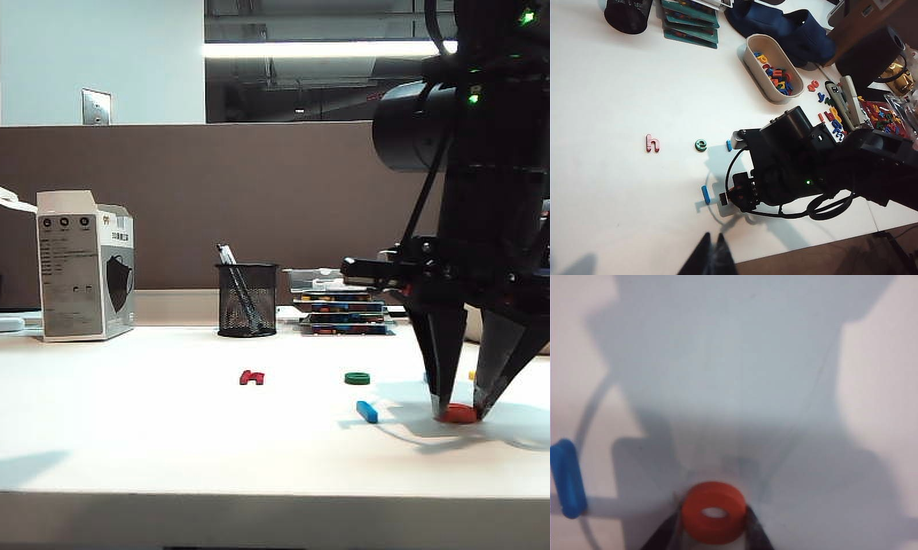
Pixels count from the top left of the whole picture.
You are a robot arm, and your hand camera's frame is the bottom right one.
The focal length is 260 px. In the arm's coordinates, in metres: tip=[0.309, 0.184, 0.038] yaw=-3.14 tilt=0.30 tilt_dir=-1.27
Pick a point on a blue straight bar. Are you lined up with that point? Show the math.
Blue straight bar: at (567, 477)
Spot straight below the gripper: (712, 513)
Offset right in the image ≈ -0.053 m
Offset up in the image ≈ 0.012 m
Image right, in the arm's axes = (cos(yaw), sin(yaw)) = (cos(-3.14), sin(-3.14)) = (-1.000, -0.002)
Image up, in the arm's axes = (-sin(yaw), cos(yaw)) = (0.002, -1.000)
Move = offset right × image right + offset up × image up = -0.053 × (-1.000, -0.002) + 0.012 × (0.002, -1.000) = (0.053, -0.012) m
Goal = tip + move = (0.309, 0.184) + (0.053, -0.012) = (0.362, 0.172) m
Length of the move = √(0.053² + (-0.012)²) = 0.054 m
Lined up (within 0.02 m)? 0.054 ≥ 0.02, so no
